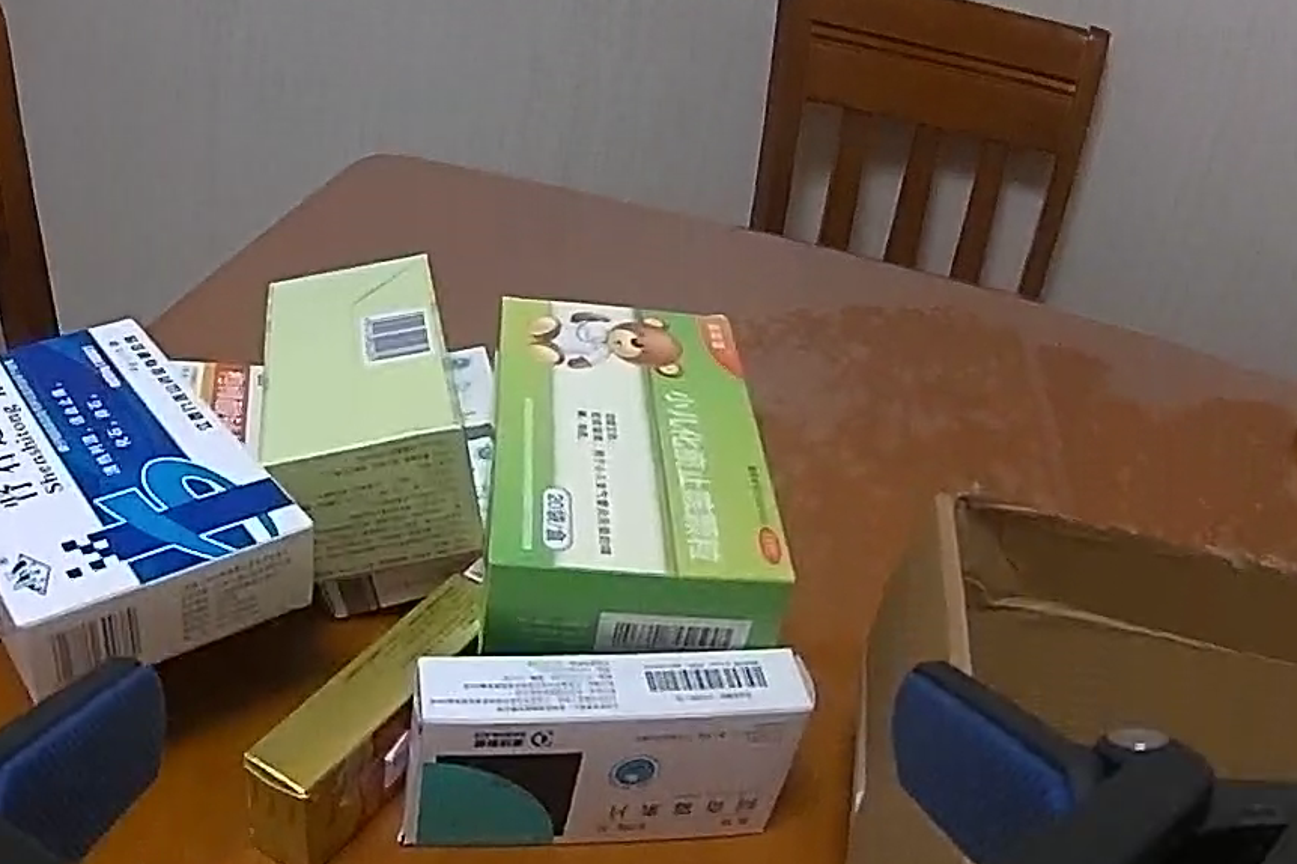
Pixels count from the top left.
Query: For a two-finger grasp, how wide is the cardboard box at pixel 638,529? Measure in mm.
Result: 89 mm
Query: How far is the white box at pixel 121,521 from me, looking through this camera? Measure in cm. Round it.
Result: 32 cm
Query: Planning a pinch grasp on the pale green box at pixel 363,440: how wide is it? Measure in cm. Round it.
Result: 7 cm
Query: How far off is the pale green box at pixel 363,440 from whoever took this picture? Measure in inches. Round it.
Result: 14 in
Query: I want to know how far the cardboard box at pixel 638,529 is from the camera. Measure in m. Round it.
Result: 0.33 m
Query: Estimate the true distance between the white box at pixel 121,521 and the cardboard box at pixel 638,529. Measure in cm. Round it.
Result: 15 cm
